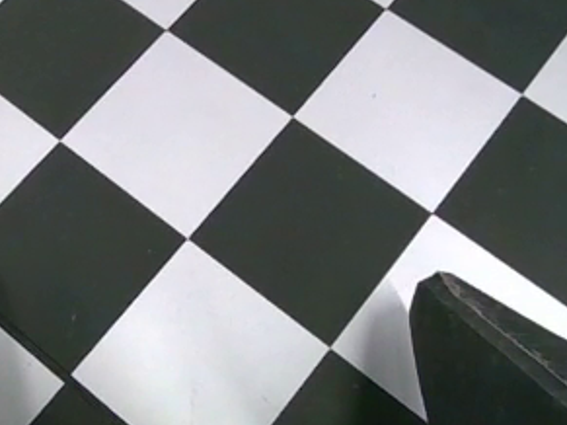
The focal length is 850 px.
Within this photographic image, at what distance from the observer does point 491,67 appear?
19.1 cm

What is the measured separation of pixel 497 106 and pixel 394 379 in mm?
64

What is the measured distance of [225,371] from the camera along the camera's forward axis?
0.16 meters

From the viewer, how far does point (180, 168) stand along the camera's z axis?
0.579ft

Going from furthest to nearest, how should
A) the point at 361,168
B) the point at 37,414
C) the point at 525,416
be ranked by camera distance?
the point at 361,168 → the point at 37,414 → the point at 525,416

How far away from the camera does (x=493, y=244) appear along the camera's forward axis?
174 mm

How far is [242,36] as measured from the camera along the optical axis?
0.19 metres

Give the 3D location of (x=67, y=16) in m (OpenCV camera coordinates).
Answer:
(-0.050, -0.045, 0.189)

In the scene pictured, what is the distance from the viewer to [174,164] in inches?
6.95

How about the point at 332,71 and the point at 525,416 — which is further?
the point at 332,71

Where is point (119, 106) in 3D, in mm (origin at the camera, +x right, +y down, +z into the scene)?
(-36, -23, 181)

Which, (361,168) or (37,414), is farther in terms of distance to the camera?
(361,168)

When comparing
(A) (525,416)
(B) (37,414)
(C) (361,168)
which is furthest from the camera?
(C) (361,168)

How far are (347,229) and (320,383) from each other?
1.25 inches

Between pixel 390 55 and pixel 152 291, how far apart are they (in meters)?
0.07

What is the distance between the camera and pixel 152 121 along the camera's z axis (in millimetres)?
180

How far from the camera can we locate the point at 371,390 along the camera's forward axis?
16.2cm

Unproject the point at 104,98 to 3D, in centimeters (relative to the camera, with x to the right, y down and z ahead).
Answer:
(-4.0, -2.5, 18.2)

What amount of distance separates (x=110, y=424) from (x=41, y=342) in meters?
0.02

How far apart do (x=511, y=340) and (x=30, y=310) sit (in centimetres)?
9.4

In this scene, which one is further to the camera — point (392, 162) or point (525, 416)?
point (392, 162)

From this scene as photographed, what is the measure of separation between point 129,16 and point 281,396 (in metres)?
0.09

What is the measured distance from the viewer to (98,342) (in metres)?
0.16
